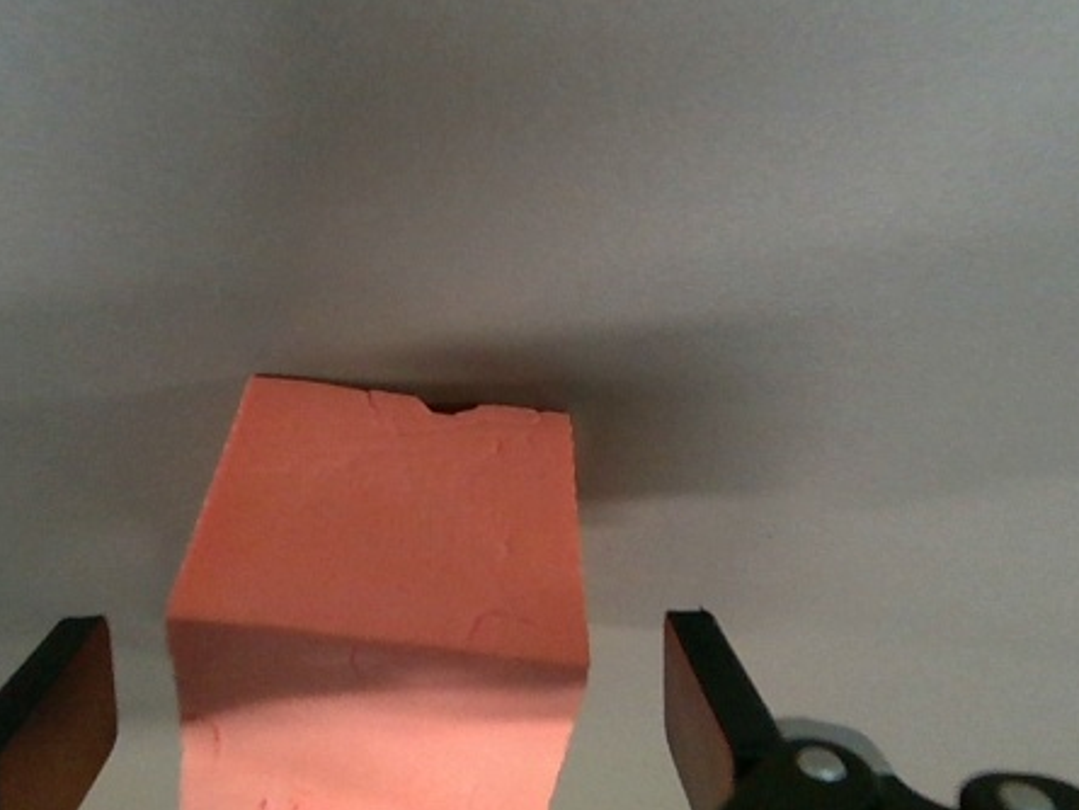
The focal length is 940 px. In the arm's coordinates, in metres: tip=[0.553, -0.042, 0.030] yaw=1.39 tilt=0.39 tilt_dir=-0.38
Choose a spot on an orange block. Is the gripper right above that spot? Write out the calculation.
Orange block: at (379, 651)
Going straight down, the gripper lands at: (390, 631)
Gap right in the picture ≈ 0.002 m
Gap up in the picture ≈ 0.018 m (measured parallel to the ground, though from here the point appears below the landing spot)
Picture right, in the arm's axes = (cos(yaw), sin(yaw)) = (cos(1.39), sin(1.39)) = (0.180, 0.984)
Picture up, in the arm's axes = (-sin(yaw), cos(yaw)) = (-0.984, 0.180)
Move = gap right × picture right + gap up × picture up = 0.002 × (0.180, 0.984) + 0.018 × (-0.984, 0.180) = (-0.017, 0.005) m
Target = tip + move = (0.553, -0.042) + (-0.017, 0.005) = (0.536, -0.037) m
Length of the move = √((-0.017)² + 0.005²) = 0.018 m
Lined up (within 0.02 m)? 0.018 < 0.02, so yes
